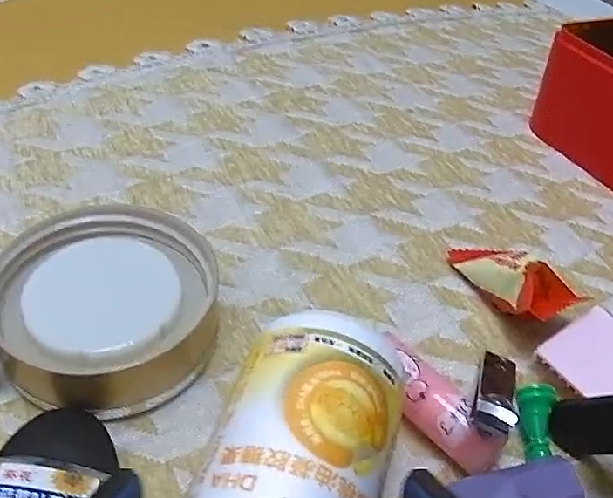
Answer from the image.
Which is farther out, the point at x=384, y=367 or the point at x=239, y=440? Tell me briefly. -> The point at x=384, y=367, it's more distant.
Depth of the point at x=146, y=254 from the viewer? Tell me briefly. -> Roughly 21.8cm from the viewpoint.
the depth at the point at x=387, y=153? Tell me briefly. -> Roughly 31.8cm.
